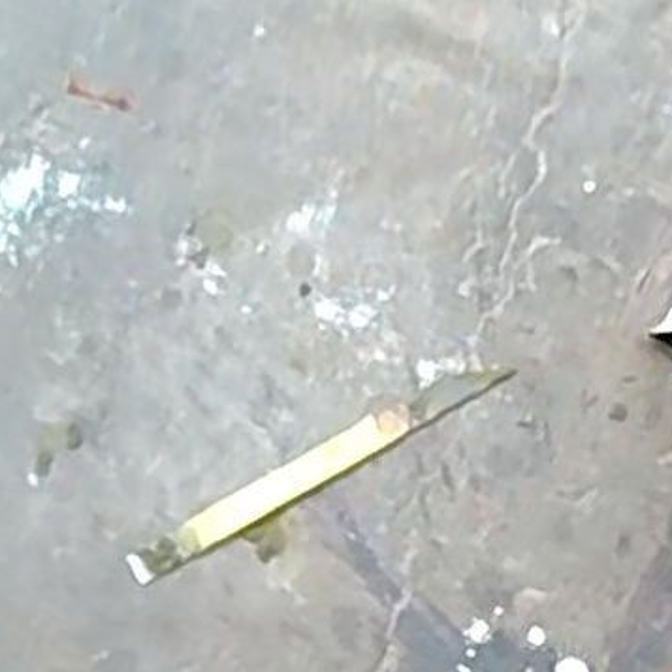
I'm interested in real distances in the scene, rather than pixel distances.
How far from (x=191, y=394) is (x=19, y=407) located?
0.07m

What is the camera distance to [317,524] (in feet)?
1.75

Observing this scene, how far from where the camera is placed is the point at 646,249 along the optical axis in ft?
1.86

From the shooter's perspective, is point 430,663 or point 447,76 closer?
point 430,663

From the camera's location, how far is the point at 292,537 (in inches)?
20.97

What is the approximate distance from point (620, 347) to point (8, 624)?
28.7cm

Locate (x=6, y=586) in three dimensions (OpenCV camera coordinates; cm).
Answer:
(-13.8, 10.5, 52.9)

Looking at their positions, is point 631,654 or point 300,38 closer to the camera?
point 631,654

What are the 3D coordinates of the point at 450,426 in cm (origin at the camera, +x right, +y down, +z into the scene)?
(5.0, 3.9, 54.4)

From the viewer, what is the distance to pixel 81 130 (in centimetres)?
59.3

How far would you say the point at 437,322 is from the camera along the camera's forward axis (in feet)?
1.84

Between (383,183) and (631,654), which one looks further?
(383,183)

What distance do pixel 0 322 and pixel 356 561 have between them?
189 millimetres

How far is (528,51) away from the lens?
60.1cm

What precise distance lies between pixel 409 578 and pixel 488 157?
0.20 meters

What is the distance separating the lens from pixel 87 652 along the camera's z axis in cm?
52.0

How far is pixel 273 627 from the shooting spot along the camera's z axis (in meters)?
0.52

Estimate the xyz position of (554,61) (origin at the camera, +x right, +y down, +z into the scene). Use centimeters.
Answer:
(10.2, -12.7, 59.8)

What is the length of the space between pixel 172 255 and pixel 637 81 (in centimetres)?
22.8

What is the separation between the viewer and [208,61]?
60.5 centimetres
